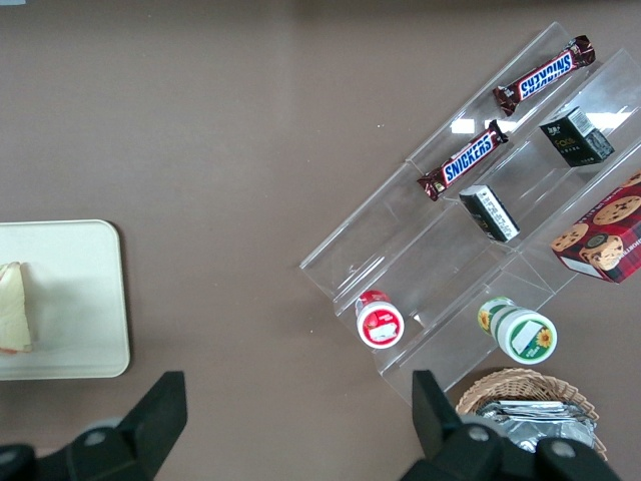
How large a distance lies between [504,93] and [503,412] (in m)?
0.460

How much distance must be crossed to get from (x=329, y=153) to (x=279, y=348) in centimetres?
31.2

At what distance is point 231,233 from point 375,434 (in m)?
0.395

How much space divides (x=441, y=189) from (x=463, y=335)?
0.196 metres

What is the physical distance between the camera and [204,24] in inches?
22.82

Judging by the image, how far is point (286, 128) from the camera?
1.952 feet

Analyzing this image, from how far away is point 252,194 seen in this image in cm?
60.5

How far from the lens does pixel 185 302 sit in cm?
62.5

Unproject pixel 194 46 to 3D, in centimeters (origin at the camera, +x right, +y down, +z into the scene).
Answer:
(-19.2, -27.9, 58.4)

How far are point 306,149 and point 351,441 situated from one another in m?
0.470

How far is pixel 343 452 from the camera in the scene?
0.649 meters

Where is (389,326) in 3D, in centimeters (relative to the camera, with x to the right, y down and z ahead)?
(6.8, 9.7, 43.5)

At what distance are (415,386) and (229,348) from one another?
0.546 m

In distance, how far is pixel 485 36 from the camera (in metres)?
0.580

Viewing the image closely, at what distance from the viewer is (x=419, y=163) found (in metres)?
0.595

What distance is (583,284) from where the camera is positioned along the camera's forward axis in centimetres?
61.2

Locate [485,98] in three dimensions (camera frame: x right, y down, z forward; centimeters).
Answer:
(23.2, -20.3, 58.4)

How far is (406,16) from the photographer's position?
0.578 metres
